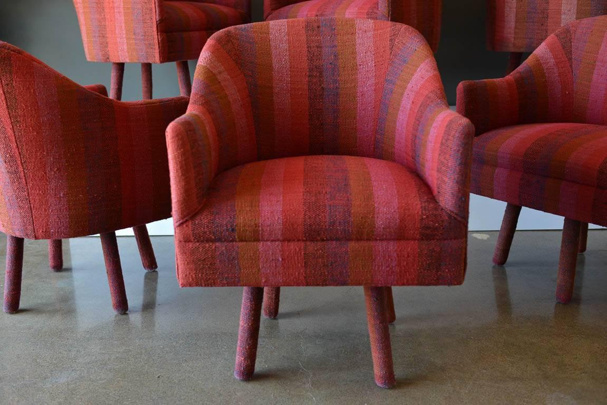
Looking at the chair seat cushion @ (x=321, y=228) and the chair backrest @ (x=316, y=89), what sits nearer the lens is the chair seat cushion.
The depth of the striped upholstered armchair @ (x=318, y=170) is 2.12 m.
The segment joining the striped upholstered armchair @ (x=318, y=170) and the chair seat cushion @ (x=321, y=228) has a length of 0.23 m.
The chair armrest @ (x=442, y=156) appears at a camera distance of 1.94 m.
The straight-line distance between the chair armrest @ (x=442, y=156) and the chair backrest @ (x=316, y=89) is 0.48 m.
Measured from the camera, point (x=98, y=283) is 2.81 m away.
